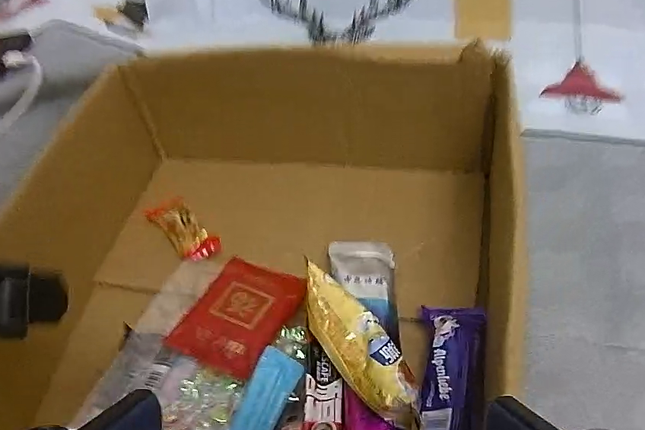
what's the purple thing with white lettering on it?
an alpenliebe candy pack
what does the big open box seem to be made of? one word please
cardboard
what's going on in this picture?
an open box holds an assortment of colorful wrapped snacks and packets, seen from above.
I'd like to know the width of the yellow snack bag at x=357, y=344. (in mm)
Somewhere near 32mm.
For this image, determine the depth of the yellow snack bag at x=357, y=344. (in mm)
About 281mm from the camera.
